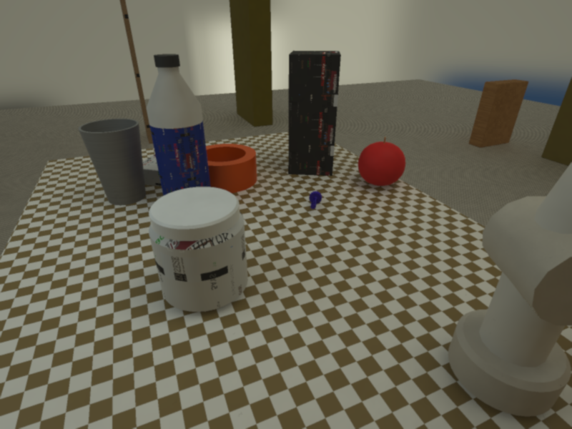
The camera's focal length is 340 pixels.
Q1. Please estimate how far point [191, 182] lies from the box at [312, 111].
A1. approx 9.1 inches

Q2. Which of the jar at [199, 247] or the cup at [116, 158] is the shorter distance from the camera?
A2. The nearer one is the jar.

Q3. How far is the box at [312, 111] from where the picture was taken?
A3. 22.1 inches from the camera.

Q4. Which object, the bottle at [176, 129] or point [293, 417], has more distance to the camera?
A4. The farther one is the bottle at [176, 129].

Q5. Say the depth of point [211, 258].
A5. Somewhere near 11.6 inches.

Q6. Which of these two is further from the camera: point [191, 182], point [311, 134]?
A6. The farther one is point [311, 134].

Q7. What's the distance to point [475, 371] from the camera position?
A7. That's 9.6 inches.

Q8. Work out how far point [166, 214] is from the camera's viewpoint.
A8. Maybe 11.7 inches.

